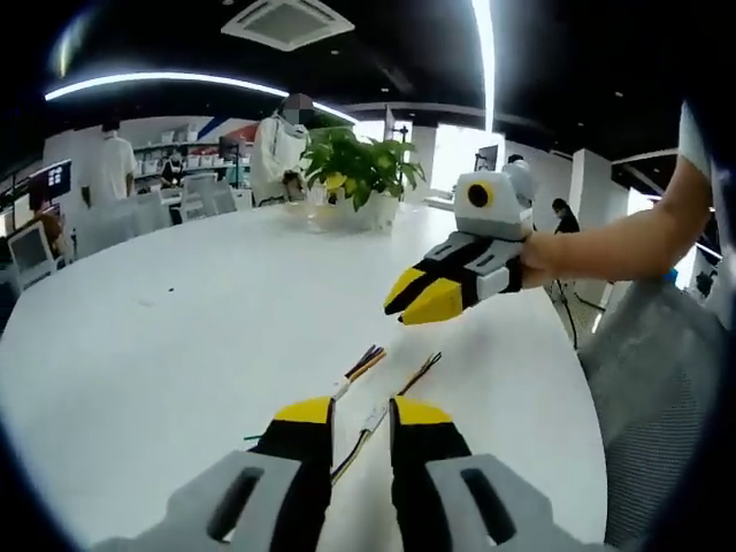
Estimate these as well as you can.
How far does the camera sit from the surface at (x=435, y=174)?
4.85 meters
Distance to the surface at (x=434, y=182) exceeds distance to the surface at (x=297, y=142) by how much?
3.64 meters
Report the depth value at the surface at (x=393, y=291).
0.19 meters
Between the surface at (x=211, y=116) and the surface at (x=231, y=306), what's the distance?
6.13 meters
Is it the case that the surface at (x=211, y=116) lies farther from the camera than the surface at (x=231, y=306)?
Yes
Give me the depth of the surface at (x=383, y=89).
3.54 meters
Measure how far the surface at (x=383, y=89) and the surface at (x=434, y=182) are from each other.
2.35 meters
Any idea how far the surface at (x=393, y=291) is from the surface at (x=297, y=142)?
1.48 meters
